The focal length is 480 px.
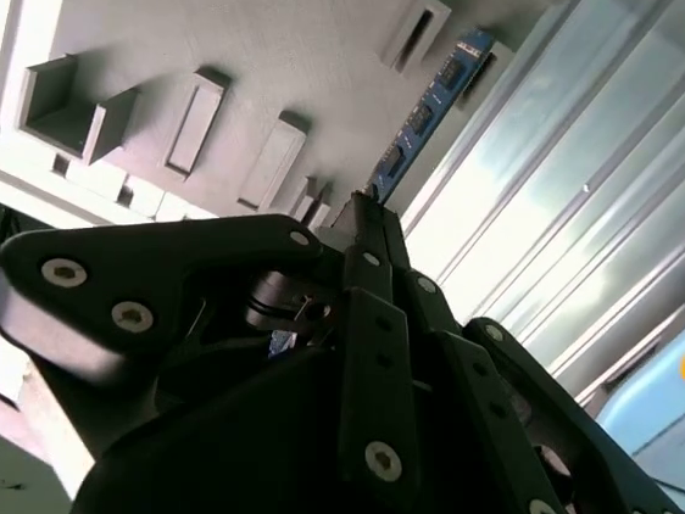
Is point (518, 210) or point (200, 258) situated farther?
point (518, 210)

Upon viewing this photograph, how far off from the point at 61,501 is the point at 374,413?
6.483 ft

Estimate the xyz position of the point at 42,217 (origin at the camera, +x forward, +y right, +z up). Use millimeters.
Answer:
(296, -188, 25)

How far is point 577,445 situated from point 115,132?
24.5cm

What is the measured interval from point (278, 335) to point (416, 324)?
3.3cm

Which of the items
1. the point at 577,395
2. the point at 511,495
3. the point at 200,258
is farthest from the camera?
the point at 577,395

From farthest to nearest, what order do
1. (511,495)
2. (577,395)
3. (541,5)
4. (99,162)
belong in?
1. (577,395)
2. (99,162)
3. (541,5)
4. (511,495)

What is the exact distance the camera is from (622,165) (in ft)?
0.914

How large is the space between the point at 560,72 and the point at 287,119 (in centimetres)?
14.6

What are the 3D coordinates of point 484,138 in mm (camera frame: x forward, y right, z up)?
(271, 79, 66)

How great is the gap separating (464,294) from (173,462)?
0.928 ft

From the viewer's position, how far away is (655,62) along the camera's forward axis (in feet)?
0.824

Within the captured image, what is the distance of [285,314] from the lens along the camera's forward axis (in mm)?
112

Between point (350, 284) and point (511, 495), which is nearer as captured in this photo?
point (511, 495)

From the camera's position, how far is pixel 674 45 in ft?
0.811

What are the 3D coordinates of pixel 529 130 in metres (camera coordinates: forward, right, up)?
(0.269, 0.104, 0.070)

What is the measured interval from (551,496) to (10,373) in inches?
3.43

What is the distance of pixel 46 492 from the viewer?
157.7 cm

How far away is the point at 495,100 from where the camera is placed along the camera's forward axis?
0.855 ft

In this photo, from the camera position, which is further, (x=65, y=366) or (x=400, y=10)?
(x=400, y=10)

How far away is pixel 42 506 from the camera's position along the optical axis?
160.9 centimetres

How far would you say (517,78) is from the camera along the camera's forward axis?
25.5cm

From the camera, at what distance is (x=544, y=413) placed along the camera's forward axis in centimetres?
10.8
